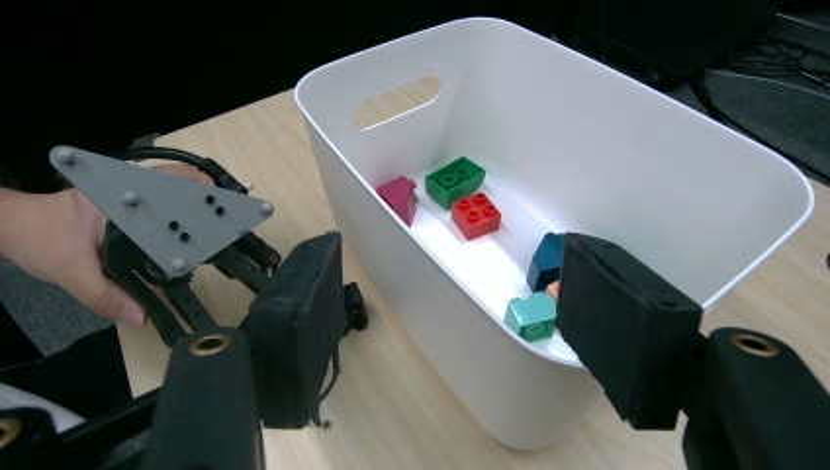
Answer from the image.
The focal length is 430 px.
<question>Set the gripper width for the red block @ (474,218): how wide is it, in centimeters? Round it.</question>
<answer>about 4 cm</answer>
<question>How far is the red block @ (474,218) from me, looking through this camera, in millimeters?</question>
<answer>about 355 mm</answer>
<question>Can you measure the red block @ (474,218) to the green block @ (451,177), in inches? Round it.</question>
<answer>about 2 in</answer>
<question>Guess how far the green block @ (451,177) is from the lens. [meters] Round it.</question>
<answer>about 0.39 m</answer>
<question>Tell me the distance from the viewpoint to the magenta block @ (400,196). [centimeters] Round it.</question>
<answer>about 37 cm</answer>
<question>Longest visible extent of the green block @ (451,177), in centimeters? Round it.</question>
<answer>about 5 cm</answer>
